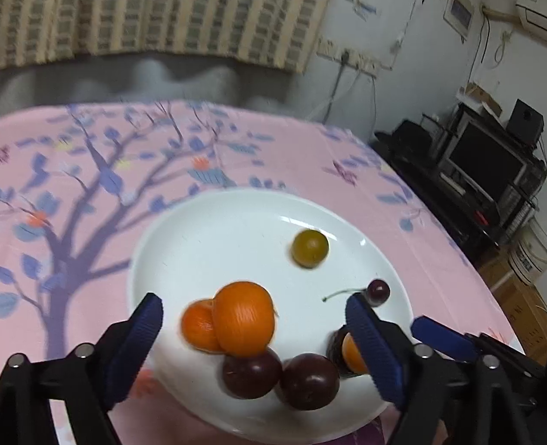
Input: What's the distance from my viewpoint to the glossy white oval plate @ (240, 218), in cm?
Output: 28.3 cm
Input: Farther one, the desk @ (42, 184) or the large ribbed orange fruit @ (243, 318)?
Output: the desk
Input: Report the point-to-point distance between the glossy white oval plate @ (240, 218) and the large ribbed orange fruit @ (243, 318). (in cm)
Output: 15.1 cm
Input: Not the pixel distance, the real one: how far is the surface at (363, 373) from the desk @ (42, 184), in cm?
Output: 39.5 cm
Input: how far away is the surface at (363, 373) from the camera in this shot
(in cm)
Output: 16.8 cm
